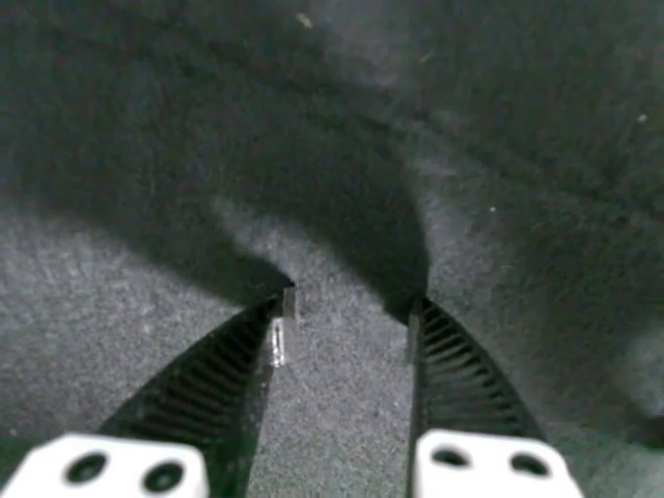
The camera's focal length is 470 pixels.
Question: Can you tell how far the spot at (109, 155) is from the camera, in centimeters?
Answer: 10.6 centimeters

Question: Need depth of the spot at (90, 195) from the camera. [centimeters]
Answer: 11.1 centimeters

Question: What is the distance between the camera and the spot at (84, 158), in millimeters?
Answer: 106 millimeters

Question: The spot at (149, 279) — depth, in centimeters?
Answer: 12.3 centimeters

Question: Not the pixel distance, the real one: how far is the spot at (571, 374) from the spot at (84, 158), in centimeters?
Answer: 14.1 centimeters

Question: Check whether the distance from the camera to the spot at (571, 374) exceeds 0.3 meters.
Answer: no

